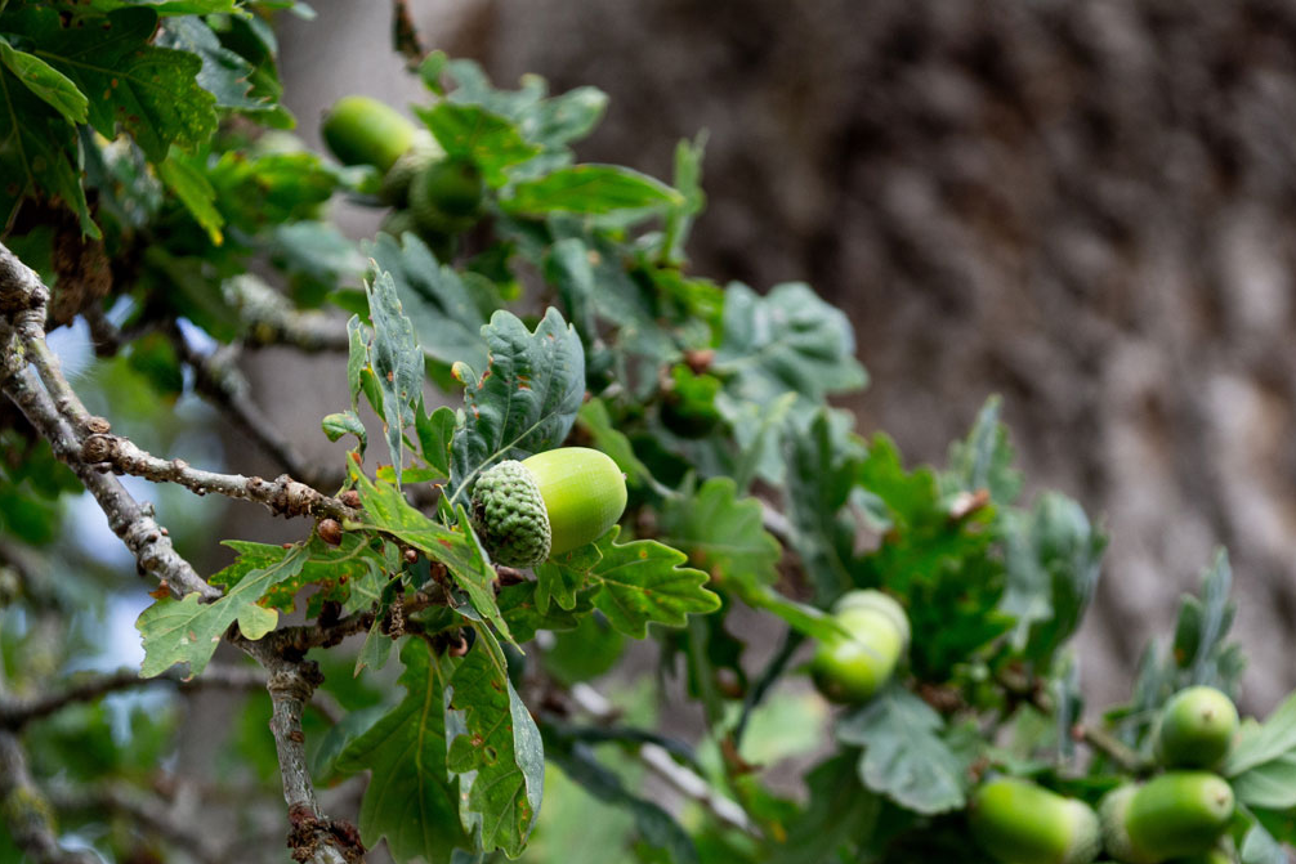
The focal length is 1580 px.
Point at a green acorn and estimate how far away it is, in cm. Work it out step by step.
Pixel: (546, 504)
Edges: (476, 527), (624, 479)
Apparent span = sqrt((624 - 476)^2 + (527 - 479)^2) = 156 px
Physical span: about 2.4 cm
Distance from the camera = focal length * physical span / apparent span = 1580 * 2.4 / 156 = 24.3 cm
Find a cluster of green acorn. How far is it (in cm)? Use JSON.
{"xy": [1134, 850], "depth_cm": 30.9}
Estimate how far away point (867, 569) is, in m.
0.350
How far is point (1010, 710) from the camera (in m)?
0.356
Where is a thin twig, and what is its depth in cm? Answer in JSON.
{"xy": [117, 684], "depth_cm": 37.8}
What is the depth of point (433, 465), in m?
0.240
